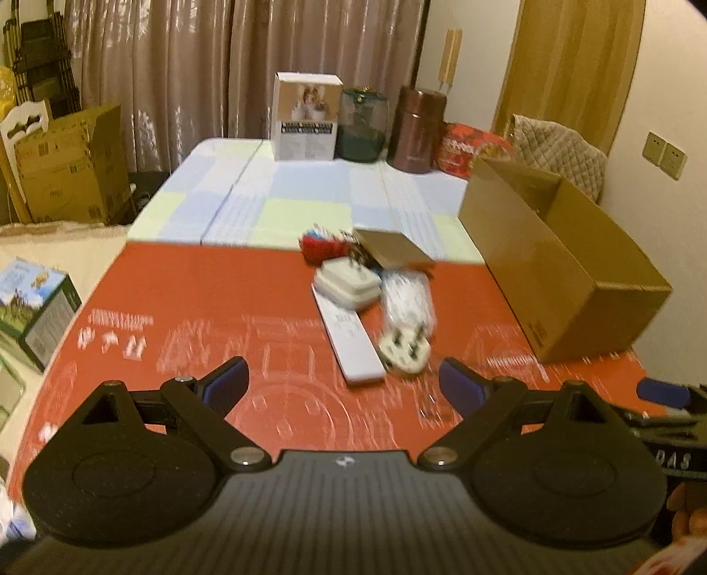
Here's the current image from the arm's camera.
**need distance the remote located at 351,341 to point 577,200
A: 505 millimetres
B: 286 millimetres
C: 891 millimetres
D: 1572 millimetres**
A

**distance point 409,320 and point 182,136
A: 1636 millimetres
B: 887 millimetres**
A

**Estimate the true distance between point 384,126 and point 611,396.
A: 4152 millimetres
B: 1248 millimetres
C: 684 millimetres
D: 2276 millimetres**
C

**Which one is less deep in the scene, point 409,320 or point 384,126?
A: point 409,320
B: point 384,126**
A

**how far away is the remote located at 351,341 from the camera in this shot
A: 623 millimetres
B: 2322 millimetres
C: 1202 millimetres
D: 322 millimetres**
D

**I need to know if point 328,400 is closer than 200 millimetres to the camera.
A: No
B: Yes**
A

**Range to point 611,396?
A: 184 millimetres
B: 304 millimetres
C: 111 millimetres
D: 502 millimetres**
B

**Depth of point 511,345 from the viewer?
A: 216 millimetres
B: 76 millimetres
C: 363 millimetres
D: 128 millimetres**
C

